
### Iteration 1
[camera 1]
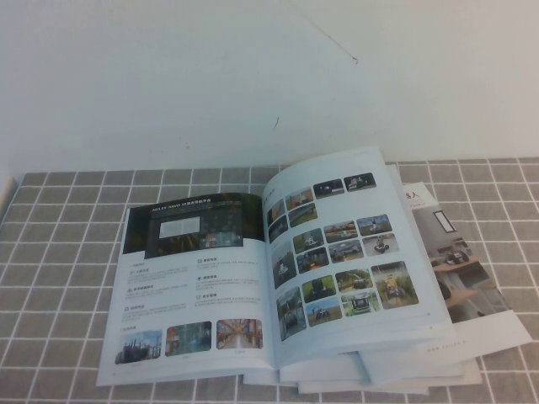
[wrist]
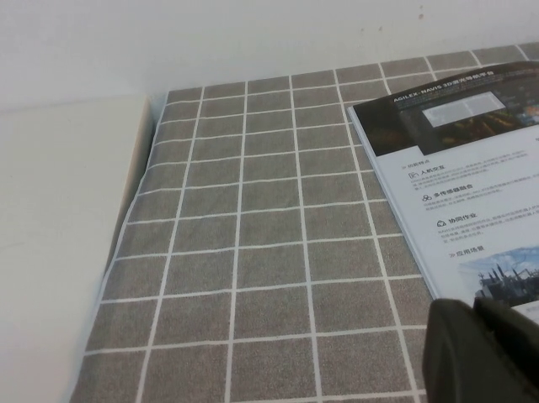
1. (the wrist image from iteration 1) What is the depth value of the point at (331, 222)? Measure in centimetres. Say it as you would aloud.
thirty-eight centimetres

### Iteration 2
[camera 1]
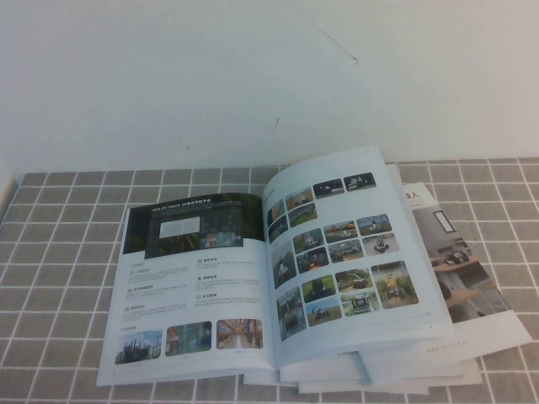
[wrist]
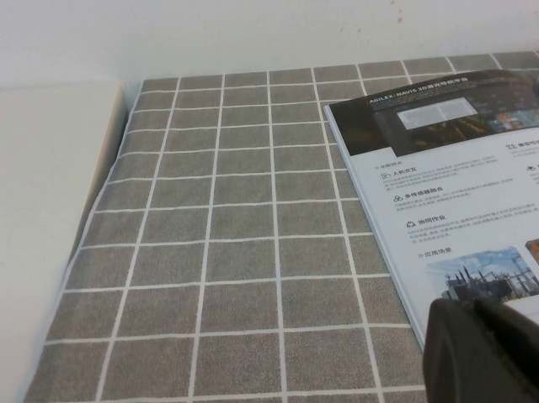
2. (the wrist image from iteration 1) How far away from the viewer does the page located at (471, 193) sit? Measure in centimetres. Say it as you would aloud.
thirty-eight centimetres
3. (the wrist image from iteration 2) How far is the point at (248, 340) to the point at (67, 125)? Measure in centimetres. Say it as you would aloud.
thirty-one centimetres
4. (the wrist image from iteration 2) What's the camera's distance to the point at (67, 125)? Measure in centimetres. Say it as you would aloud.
fifty centimetres
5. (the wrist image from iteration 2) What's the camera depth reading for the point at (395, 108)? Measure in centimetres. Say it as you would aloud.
forty-seven centimetres
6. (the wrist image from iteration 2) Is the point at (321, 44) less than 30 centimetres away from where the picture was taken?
no
